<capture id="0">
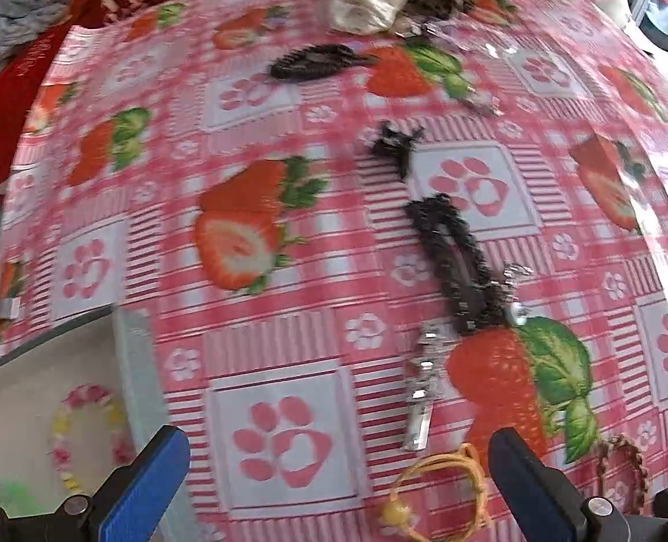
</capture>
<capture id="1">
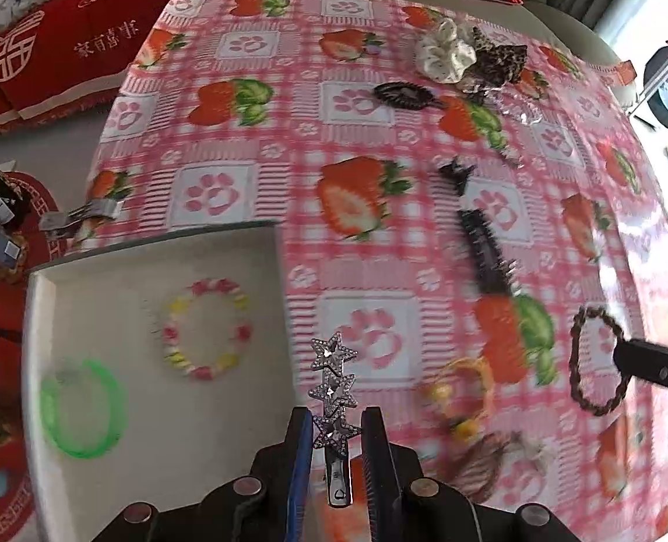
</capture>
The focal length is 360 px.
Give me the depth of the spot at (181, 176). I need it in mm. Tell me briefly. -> The camera is 298 millimetres from the spot at (181, 176).
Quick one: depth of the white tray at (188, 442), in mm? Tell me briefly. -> 211 millimetres.
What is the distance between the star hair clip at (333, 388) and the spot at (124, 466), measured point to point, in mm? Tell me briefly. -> Around 189 millimetres.
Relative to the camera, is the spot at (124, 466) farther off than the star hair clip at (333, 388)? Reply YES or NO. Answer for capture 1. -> YES.
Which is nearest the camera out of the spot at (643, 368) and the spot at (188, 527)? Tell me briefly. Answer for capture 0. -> The spot at (188, 527) is closest.
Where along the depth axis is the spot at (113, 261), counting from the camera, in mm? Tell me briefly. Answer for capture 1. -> The spot at (113, 261) sits about 241 millimetres away.
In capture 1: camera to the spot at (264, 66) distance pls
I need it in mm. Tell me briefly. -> I'd say 366 millimetres.
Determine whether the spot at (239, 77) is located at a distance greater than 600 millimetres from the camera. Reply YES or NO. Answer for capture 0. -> NO.
